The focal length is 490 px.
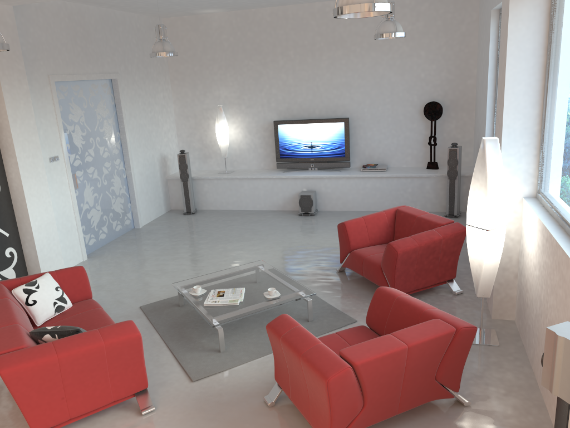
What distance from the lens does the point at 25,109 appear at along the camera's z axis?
5732 mm

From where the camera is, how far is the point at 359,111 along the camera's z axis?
8.70 m

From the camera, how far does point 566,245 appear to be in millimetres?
3182

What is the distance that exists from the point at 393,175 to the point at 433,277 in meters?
3.30

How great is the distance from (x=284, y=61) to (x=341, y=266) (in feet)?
14.6

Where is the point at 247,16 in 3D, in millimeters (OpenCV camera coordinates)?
(-665, -3492, 8735)

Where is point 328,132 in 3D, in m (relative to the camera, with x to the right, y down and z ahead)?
(0.76, -1.44, 8.70)

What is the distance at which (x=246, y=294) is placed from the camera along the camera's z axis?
4916 millimetres

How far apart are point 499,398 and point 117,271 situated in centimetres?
483

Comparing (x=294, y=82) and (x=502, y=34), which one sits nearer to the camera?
(x=502, y=34)

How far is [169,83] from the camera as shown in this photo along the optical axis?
371 inches

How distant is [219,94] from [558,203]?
6.82 m

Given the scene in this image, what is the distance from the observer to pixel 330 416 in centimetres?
296

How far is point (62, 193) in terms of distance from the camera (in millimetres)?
6614

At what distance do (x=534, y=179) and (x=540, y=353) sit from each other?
58.5 inches

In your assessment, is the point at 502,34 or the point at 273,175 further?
the point at 273,175

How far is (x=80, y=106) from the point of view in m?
7.09

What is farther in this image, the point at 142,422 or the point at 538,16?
the point at 538,16

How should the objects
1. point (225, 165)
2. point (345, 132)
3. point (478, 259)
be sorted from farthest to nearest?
point (225, 165) > point (345, 132) > point (478, 259)

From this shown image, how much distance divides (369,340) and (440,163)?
6133 mm

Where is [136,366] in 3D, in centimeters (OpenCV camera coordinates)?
(-111, 114, 369)

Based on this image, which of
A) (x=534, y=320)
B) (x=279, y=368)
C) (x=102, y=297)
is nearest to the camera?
(x=279, y=368)

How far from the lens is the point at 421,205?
8.29 meters
